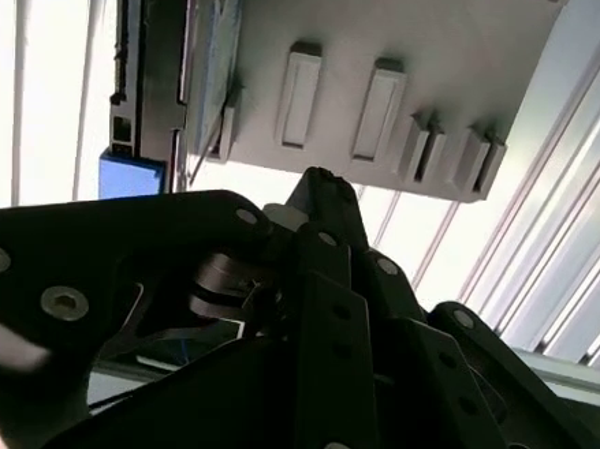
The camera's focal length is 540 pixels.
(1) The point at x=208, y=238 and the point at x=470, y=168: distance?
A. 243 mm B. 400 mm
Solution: A. 243 mm
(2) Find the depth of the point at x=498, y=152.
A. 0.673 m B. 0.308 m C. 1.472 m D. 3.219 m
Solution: B. 0.308 m
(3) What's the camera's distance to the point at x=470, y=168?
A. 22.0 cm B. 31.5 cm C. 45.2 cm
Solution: B. 31.5 cm
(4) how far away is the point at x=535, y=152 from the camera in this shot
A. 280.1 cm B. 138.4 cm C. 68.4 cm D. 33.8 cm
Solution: D. 33.8 cm
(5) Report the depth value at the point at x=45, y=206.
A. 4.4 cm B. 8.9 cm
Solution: B. 8.9 cm
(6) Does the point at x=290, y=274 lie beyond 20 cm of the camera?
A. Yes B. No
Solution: B. No
